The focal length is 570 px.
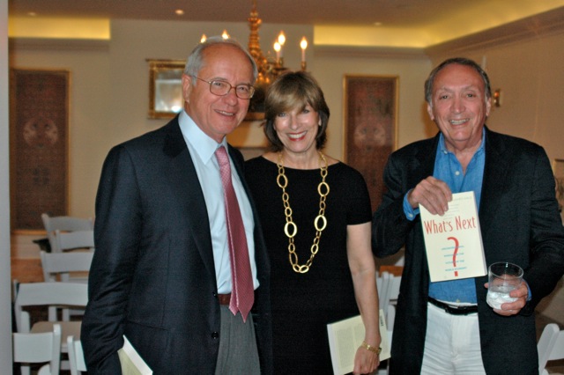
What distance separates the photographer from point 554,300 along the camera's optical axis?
5.60 m

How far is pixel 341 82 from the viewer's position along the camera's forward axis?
29.9ft

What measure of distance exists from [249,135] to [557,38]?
426 centimetres

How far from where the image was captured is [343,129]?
9.14 metres

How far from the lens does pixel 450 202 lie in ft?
6.21

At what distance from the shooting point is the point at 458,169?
207 cm

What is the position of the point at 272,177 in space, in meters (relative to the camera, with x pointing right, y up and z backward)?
(-0.04, 0.04, -2.17)

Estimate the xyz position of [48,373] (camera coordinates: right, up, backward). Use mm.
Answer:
(-905, -724, -2221)

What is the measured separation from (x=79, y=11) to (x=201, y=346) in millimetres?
7074

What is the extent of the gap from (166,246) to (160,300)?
0.16m

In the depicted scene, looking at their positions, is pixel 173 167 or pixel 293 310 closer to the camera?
pixel 173 167

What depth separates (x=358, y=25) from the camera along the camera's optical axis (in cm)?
847

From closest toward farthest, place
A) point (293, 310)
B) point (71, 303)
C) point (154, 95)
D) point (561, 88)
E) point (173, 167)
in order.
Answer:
1. point (173, 167)
2. point (293, 310)
3. point (71, 303)
4. point (561, 88)
5. point (154, 95)

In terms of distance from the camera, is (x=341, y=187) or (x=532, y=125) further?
(x=532, y=125)

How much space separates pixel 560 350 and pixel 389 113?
721 centimetres

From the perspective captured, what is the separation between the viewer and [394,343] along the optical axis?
216 centimetres

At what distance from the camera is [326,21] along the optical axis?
8086 mm

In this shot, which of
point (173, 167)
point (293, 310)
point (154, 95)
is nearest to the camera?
point (173, 167)

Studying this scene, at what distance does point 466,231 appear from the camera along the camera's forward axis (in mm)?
1884

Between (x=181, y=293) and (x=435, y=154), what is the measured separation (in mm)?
1056

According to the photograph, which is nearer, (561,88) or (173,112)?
(561,88)

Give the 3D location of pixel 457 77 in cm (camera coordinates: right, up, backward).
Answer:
(62, 39, -201)

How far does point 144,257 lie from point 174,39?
23.5ft
